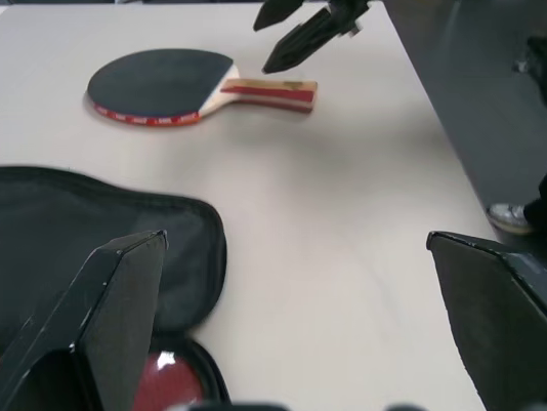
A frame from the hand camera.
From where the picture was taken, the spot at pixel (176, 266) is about 267 millimetres away.
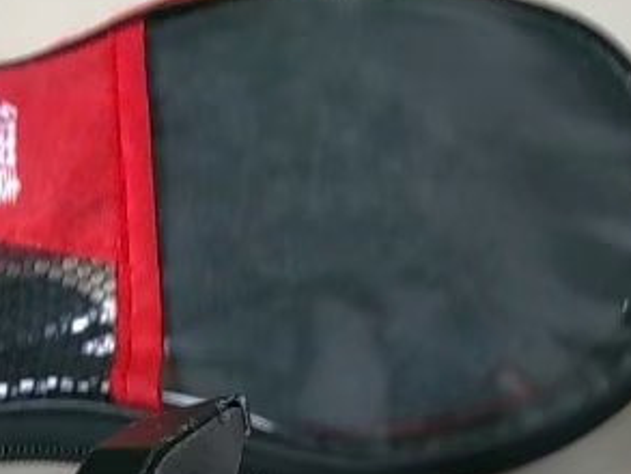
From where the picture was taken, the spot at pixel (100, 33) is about 281 millimetres away.
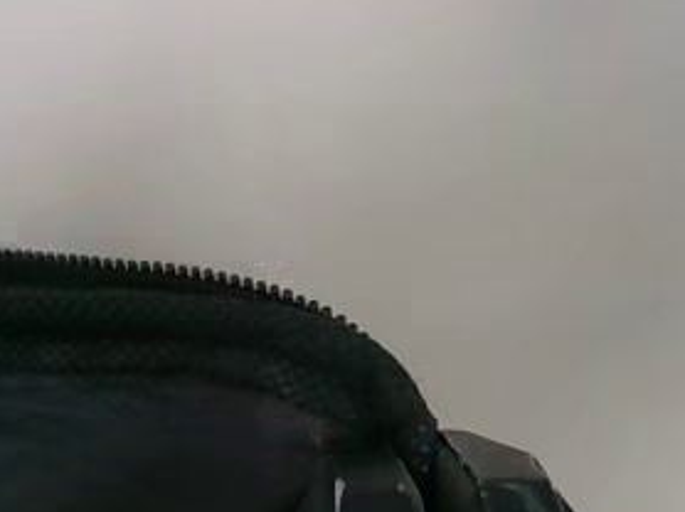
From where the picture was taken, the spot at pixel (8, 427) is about 115 millimetres away.
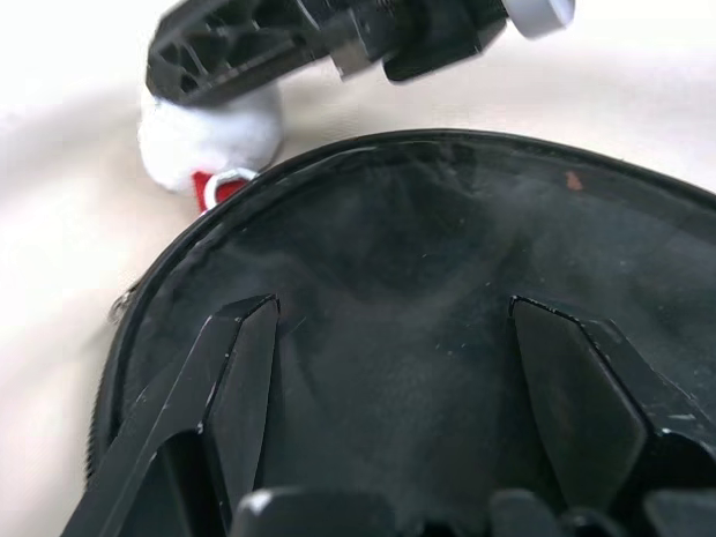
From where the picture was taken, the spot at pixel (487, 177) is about 142 millimetres away.
